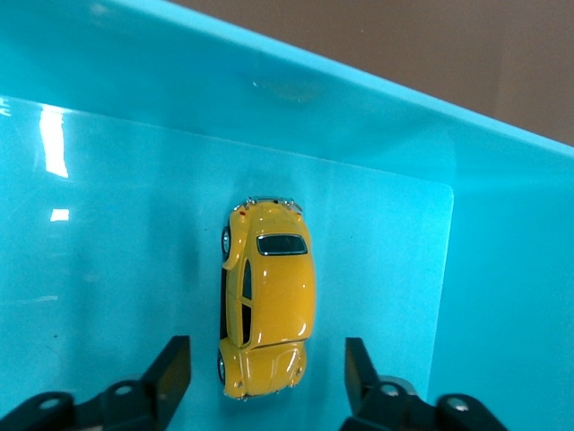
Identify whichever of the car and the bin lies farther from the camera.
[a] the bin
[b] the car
b
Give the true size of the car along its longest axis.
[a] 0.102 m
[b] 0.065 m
a
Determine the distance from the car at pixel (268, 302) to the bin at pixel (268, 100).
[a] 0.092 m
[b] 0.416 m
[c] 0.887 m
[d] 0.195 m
a
